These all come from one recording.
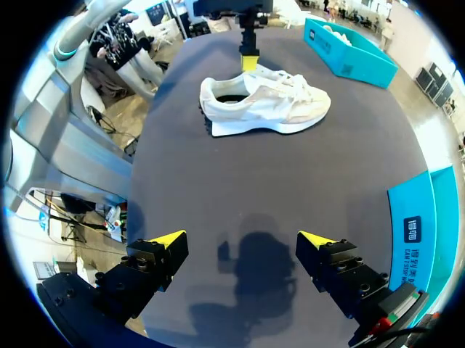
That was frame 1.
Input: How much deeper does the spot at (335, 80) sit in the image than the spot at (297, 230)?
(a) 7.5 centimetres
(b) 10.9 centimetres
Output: b
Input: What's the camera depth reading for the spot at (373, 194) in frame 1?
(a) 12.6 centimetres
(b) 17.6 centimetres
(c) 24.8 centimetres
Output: c
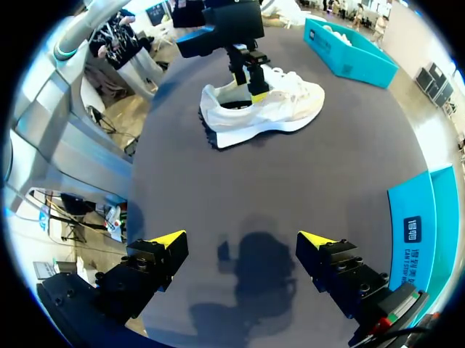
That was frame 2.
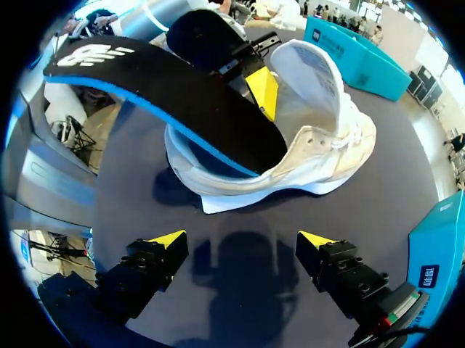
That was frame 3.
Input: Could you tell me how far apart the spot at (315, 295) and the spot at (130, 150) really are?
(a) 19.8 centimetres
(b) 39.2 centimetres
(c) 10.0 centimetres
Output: b
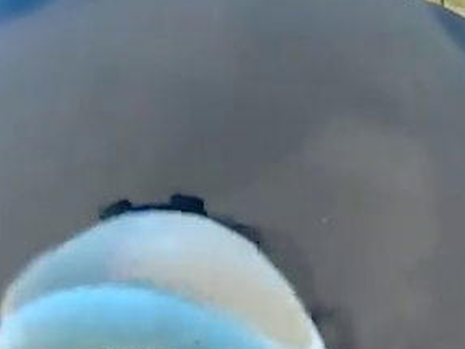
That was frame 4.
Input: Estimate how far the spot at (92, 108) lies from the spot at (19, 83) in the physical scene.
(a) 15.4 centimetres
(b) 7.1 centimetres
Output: b
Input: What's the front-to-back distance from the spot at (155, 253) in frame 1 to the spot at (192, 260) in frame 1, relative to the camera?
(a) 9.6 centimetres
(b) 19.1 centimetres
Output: b
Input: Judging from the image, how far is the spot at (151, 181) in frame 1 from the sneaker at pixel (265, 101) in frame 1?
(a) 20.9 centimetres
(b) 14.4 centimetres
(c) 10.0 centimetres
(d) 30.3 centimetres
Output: d
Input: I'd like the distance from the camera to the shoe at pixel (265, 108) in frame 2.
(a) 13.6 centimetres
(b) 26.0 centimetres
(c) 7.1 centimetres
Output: b
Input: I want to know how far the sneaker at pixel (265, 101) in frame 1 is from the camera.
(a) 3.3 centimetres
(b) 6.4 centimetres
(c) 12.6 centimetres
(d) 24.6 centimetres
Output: d
